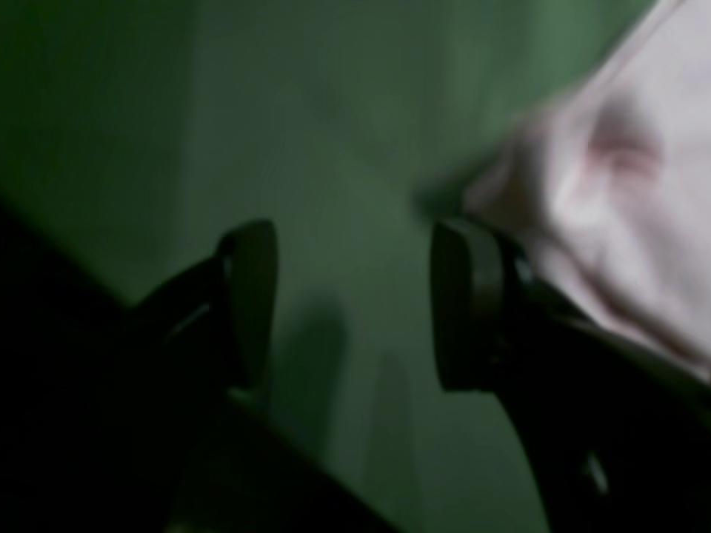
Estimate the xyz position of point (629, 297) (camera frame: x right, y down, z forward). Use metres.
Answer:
(0.115, 0.013, 0.167)

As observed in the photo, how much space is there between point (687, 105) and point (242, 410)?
0.763 ft

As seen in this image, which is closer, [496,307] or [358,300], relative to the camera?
[496,307]

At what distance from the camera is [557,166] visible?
16.7 cm

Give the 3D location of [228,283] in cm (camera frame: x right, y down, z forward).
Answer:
(-2.5, 0.3, 8.0)

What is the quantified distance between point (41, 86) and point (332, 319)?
139 millimetres

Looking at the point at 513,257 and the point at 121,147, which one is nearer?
the point at 513,257

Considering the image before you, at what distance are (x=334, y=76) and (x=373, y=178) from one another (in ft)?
0.14

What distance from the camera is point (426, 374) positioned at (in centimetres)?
15.9

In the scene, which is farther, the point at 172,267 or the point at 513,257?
the point at 172,267

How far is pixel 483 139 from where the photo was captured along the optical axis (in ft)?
0.55

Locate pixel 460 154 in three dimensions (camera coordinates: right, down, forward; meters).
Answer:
(0.043, -0.046, 0.167)

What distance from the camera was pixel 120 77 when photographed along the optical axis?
0.502ft

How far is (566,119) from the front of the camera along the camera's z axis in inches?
6.75

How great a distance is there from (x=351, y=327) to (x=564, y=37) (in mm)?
158

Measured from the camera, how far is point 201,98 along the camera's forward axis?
15.6cm

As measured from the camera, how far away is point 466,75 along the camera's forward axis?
170 millimetres

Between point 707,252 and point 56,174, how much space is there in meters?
0.27

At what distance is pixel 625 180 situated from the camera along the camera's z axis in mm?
172

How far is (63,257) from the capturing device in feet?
0.48

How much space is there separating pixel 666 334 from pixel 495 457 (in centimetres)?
9.0
